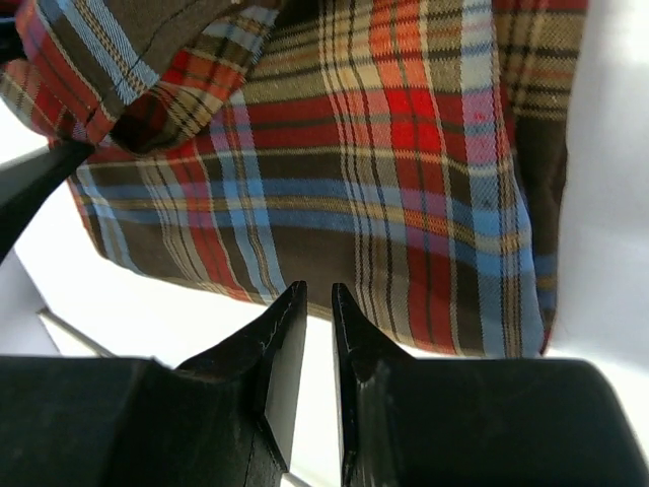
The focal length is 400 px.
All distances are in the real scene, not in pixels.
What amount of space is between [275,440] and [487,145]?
9.0cm

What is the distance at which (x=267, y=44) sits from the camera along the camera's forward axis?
13.9cm

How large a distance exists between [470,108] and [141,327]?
432mm

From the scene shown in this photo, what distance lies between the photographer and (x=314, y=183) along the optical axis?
158 mm

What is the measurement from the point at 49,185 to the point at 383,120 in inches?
6.20

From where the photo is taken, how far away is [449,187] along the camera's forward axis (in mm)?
124

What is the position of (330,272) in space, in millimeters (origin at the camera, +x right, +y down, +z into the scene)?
(-2, 14, 173)

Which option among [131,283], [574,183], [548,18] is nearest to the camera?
[548,18]

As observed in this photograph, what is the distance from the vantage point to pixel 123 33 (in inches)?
4.62

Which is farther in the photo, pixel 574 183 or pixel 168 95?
pixel 168 95

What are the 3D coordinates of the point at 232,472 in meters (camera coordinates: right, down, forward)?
(-0.016, 0.036, 0.061)

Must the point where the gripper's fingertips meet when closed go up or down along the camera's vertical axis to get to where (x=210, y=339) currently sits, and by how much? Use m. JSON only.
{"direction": "down", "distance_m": 0.067}

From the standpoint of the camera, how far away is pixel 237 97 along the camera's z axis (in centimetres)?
15.6

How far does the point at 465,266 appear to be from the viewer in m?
0.135

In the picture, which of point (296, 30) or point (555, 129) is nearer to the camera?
point (555, 129)

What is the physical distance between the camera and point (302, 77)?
13.6 cm

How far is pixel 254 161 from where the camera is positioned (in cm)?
16.7

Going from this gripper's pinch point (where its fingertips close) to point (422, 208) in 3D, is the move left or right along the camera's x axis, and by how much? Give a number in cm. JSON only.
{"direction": "right", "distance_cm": 3.6}

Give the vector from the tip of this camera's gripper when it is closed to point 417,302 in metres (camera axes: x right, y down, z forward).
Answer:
(0.038, 0.005, 0.006)

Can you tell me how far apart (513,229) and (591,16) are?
0.198 feet

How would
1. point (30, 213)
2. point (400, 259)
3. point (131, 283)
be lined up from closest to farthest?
point (400, 259), point (30, 213), point (131, 283)

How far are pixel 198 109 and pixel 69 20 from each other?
0.050 meters

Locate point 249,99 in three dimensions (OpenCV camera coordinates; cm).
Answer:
(-3.2, -5.4, 15.4)

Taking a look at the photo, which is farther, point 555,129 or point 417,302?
point 417,302

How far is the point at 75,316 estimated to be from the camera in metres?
0.580

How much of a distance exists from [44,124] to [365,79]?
17.7 cm

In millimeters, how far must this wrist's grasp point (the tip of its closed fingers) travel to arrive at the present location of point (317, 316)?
51
